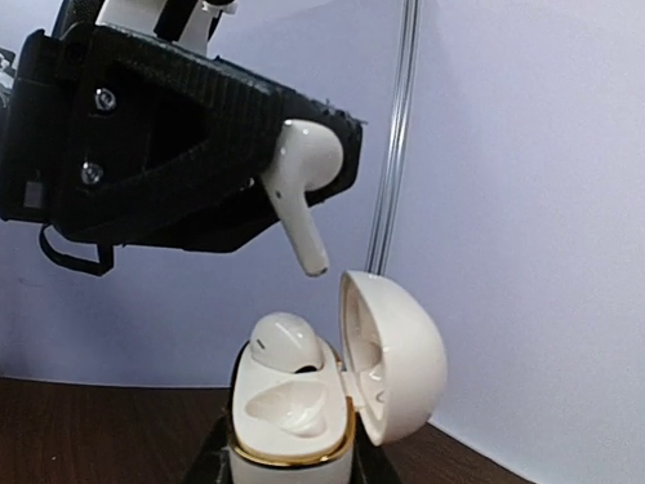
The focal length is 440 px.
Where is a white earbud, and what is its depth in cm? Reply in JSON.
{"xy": [283, 338], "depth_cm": 8.3}
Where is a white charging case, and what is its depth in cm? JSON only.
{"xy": [292, 433], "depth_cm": 6.5}
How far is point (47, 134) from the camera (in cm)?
12.4
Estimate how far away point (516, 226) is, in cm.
64.0
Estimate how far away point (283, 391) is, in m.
0.074
